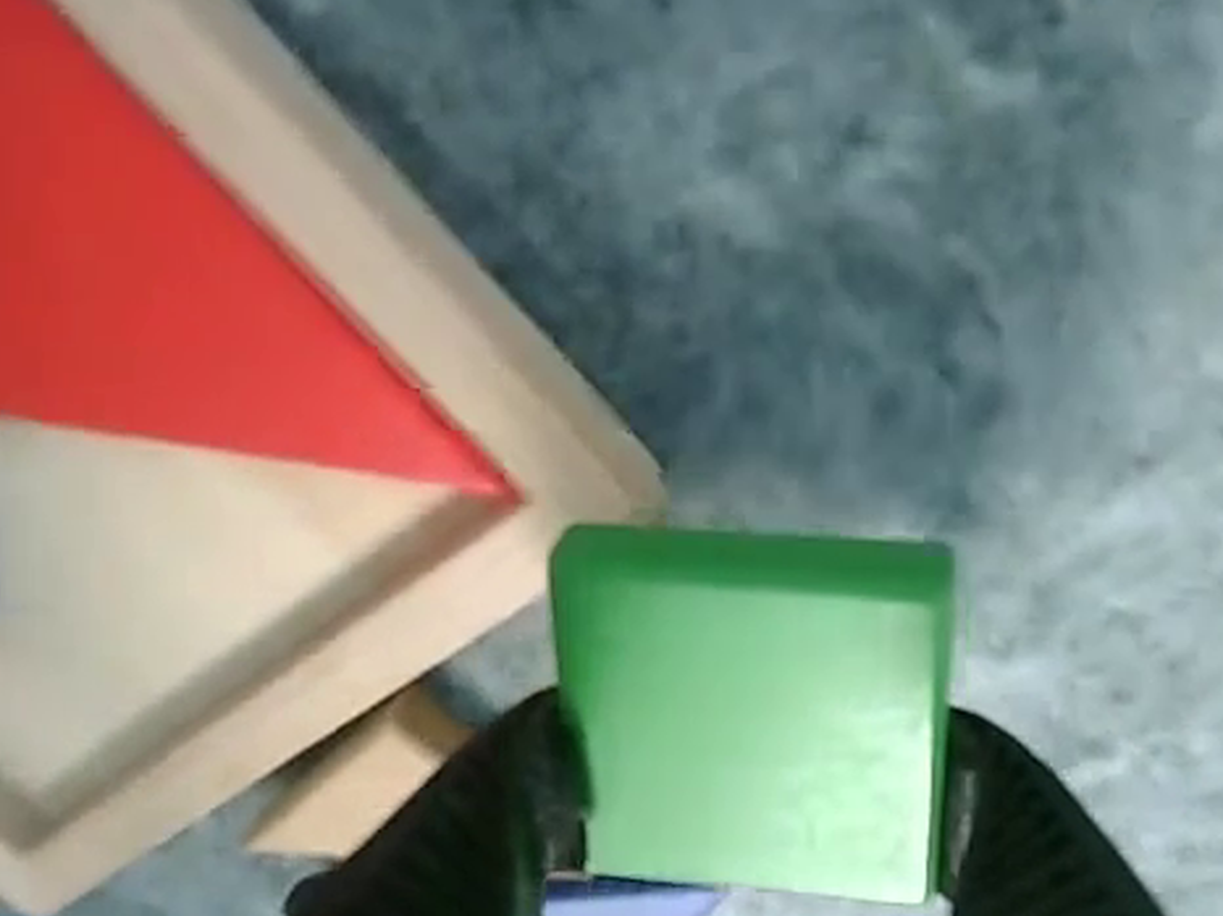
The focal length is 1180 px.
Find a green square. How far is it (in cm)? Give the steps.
Position in the image: (751, 683)
Opposite edges: (565, 704), (943, 724)
Apparent size = sqrt((943 - 565)**2 + (724 - 704)**2) = 379 px
True size ~ 3.5 cm
Distance from the camera = focal length * true size / apparent size = 1180 * 3.5 / 379 = 10.9 cm
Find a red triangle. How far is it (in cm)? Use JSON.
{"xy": [101, 292], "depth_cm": 11.7}
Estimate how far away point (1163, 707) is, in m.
0.142
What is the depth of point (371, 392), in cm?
12.0
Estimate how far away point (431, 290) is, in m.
0.115
